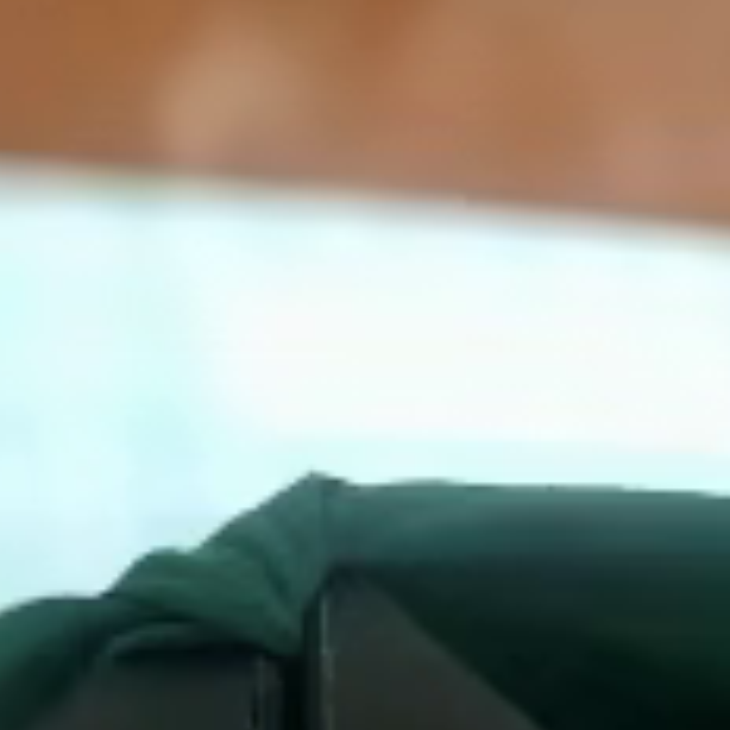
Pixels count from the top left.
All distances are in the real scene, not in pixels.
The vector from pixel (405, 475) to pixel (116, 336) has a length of six inches.
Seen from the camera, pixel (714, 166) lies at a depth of thirty-nine inches.
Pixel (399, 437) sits thirty inches from the camera.
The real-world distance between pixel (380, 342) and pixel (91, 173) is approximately seven inches.
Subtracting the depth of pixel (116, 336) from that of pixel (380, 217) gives four inches.
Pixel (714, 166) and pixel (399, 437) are fourteen inches apart.
